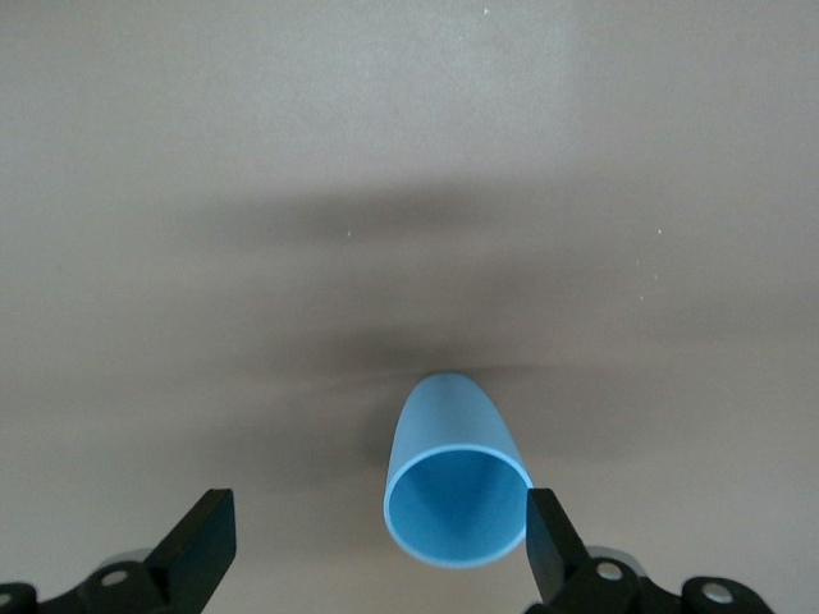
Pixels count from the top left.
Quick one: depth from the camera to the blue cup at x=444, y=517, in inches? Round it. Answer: 12 inches
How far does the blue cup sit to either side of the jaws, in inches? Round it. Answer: right 1 inch
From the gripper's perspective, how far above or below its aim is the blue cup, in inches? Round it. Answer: down 3 inches
